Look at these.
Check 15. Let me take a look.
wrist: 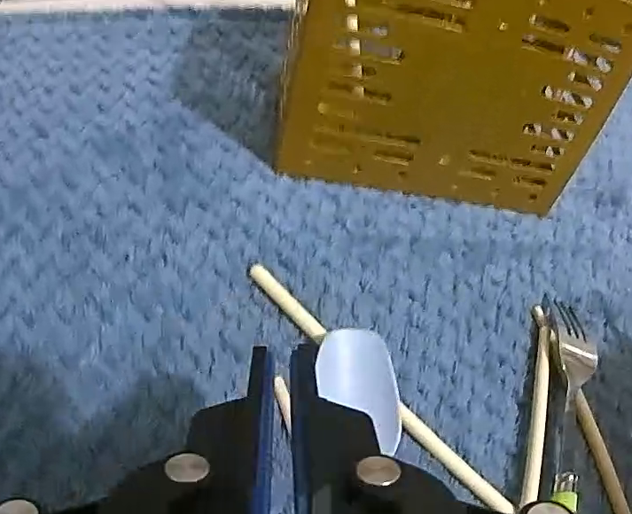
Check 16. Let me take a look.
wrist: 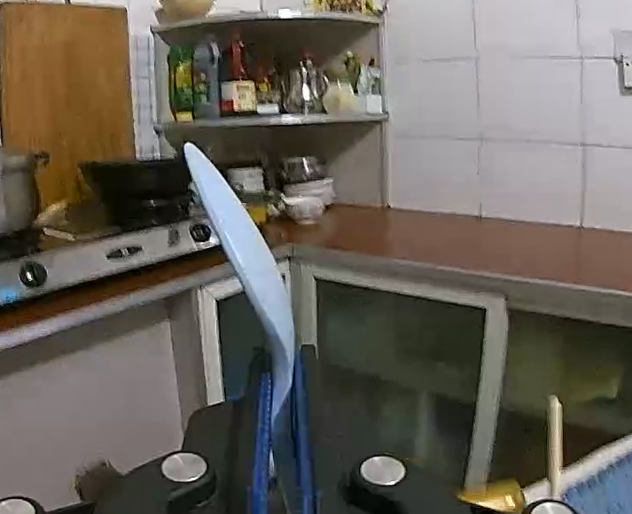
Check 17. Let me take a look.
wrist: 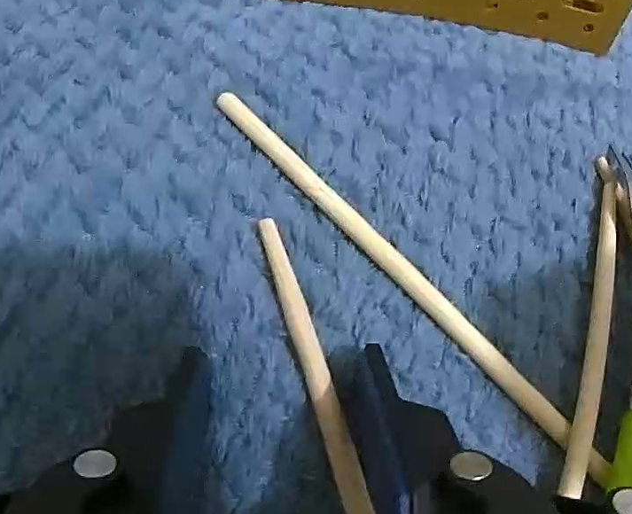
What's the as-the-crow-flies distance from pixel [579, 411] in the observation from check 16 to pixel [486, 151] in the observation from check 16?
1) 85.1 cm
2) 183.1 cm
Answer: 1)
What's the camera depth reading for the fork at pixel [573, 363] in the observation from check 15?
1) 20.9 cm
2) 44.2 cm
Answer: 1)
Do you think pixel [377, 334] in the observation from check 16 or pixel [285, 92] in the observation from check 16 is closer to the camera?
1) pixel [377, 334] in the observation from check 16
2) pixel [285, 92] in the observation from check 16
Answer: 1)
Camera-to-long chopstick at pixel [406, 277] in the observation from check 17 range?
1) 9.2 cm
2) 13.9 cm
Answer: 2)
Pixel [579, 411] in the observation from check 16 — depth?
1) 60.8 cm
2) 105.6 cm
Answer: 2)
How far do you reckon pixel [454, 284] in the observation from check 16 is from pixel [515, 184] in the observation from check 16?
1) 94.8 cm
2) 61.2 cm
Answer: 2)
